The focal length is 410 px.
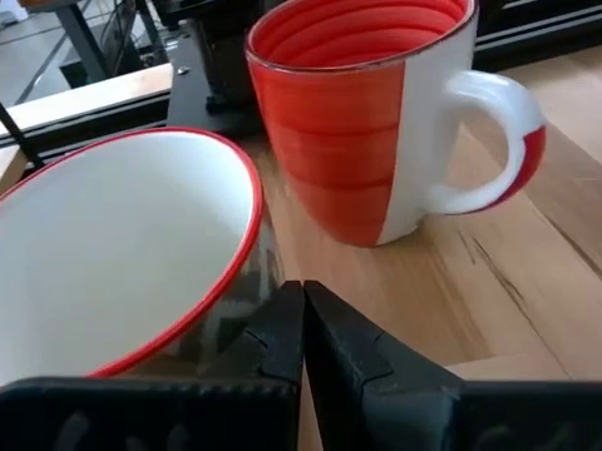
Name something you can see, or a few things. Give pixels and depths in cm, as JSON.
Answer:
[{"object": "red mug", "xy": [368, 125], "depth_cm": 14.6}]

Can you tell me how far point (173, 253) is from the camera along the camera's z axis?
145 millimetres

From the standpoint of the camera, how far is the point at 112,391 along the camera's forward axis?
0.108 feet

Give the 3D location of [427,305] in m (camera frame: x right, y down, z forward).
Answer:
(0.055, 0.035, 0.185)

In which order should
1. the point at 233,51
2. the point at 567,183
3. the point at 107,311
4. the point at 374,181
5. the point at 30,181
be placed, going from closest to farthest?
the point at 30,181 < the point at 107,311 < the point at 374,181 < the point at 567,183 < the point at 233,51

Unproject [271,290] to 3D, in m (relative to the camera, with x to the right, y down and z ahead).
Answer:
(-0.007, 0.015, 0.097)

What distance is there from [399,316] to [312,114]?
3.79 inches

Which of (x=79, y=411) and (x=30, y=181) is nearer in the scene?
(x=79, y=411)

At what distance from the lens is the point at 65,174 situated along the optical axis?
0.397ft

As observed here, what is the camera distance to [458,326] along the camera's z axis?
0.18m

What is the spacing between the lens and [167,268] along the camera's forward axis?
14.7 cm

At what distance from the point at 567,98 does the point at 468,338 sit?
0.626 ft

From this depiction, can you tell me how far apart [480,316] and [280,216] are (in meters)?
0.12

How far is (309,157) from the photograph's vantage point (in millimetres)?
165

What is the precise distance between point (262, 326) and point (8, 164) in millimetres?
265

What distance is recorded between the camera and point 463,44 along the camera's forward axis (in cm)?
13.9

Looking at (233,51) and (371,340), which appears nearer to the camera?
(371,340)

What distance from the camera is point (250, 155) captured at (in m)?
0.29
